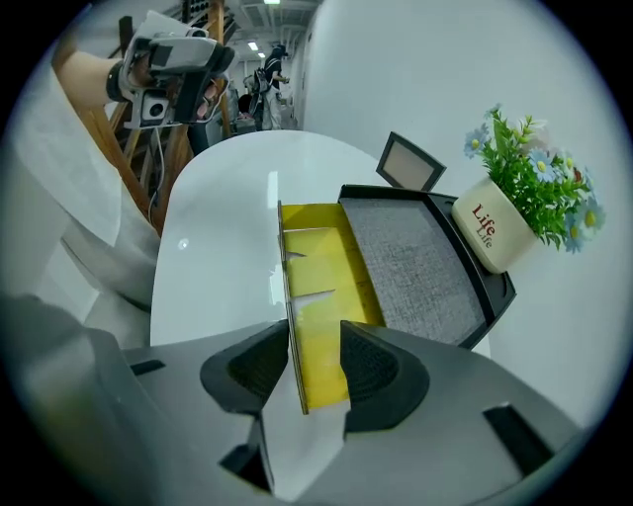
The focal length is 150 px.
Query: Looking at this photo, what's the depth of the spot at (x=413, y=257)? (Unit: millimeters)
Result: About 146 millimeters
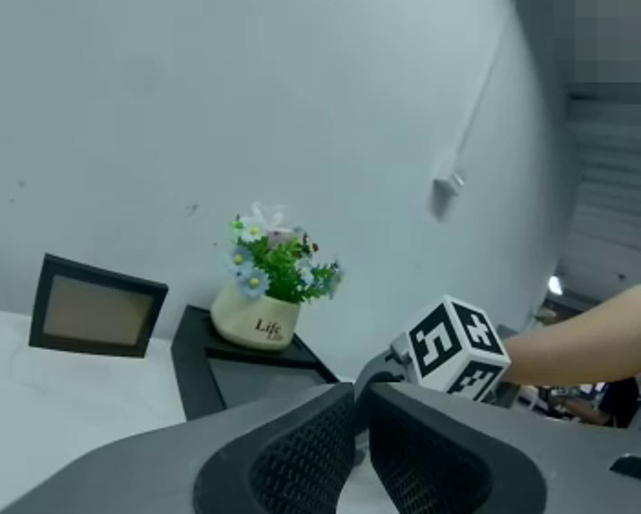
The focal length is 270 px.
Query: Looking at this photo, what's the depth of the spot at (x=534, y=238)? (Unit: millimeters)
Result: About 1286 millimeters
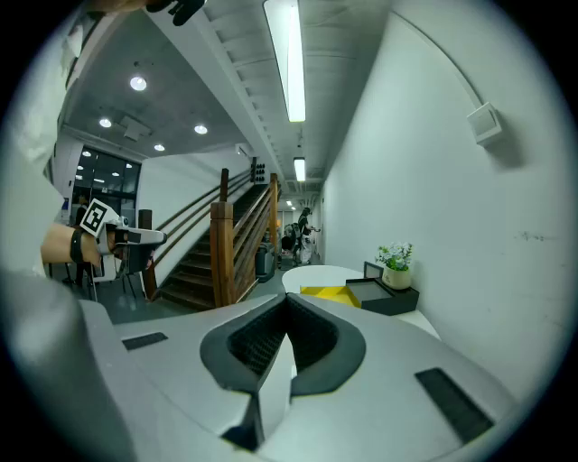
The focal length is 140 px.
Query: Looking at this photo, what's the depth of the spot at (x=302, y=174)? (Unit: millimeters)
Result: About 2829 millimeters
